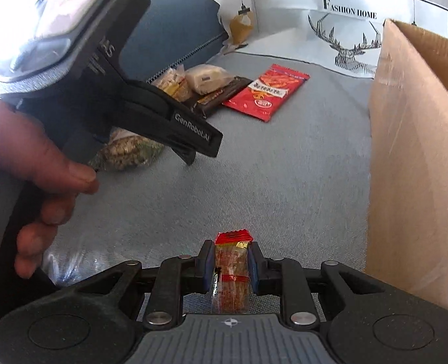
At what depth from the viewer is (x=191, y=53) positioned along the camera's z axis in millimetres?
402

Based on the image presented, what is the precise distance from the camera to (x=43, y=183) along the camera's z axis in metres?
0.088

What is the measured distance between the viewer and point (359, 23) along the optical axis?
0.402m

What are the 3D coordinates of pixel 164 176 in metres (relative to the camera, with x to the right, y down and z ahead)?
(-0.060, -0.005, 0.242)

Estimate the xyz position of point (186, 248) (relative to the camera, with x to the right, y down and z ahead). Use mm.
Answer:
(-29, 51, 184)

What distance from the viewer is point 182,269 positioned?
0.299 feet

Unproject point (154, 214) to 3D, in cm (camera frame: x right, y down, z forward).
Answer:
(-6.3, 2.9, 21.2)

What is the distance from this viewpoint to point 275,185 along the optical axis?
0.714 feet

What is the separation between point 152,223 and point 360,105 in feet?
0.996

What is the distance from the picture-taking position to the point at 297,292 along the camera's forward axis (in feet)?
0.224

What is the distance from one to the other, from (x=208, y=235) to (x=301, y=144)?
138 mm

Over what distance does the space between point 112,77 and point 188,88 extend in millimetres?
189

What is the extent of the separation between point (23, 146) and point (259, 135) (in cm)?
22.9

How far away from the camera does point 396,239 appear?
111 millimetres

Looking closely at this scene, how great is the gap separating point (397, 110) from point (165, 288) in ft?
0.644

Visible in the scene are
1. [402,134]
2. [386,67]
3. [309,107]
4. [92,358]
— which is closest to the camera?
[92,358]

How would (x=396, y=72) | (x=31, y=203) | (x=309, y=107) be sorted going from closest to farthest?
1. (x=31, y=203)
2. (x=396, y=72)
3. (x=309, y=107)

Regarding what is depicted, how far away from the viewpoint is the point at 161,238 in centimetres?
19.4

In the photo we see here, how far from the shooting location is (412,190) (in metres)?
0.102

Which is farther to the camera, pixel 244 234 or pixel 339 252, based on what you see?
pixel 339 252

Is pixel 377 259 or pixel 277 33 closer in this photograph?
pixel 377 259

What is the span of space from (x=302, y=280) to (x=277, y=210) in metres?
0.126

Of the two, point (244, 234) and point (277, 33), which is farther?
point (277, 33)
